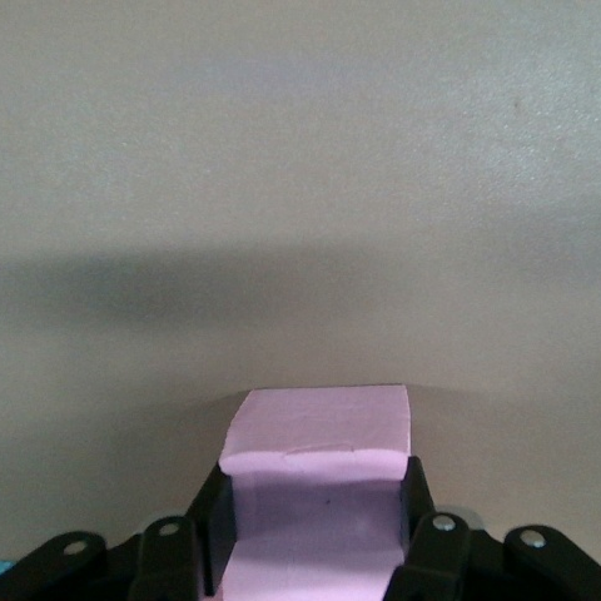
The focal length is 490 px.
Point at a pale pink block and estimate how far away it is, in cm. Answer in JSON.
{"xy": [313, 457], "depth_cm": 13.6}
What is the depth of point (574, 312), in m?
0.19
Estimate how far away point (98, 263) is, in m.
0.19
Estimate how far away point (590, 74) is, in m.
0.17
